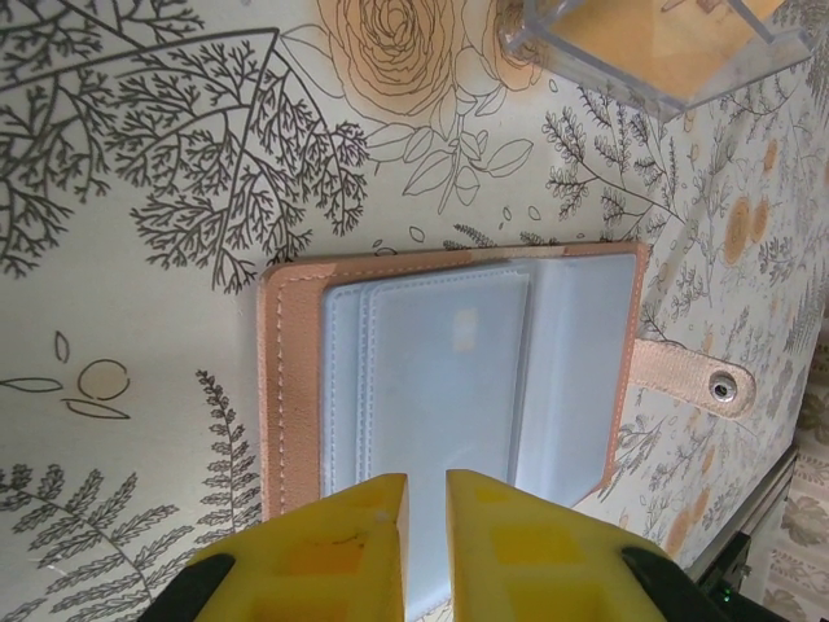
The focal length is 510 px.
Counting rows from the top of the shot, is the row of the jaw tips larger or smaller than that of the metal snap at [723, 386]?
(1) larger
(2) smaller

1

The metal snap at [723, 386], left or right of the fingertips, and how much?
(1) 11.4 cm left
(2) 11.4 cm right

2

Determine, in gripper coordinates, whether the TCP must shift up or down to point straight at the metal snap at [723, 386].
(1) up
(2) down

2

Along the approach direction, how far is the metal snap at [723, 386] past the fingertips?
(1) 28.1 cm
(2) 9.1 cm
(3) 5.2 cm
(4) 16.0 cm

2

